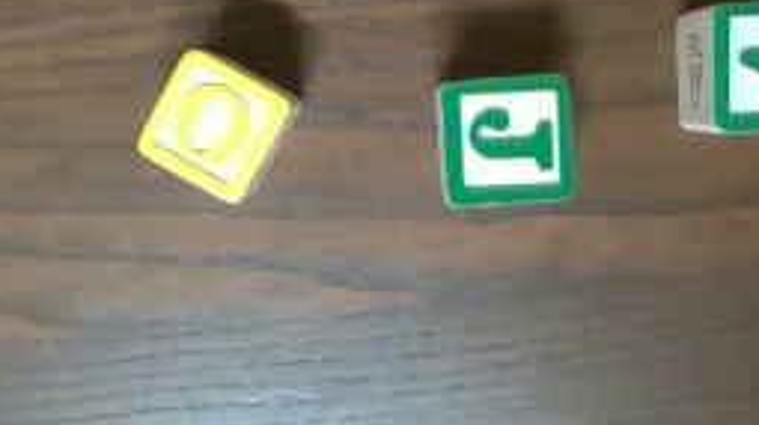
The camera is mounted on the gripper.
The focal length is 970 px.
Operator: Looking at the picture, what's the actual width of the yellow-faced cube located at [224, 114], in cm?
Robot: Approximately 3.2 centimetres.
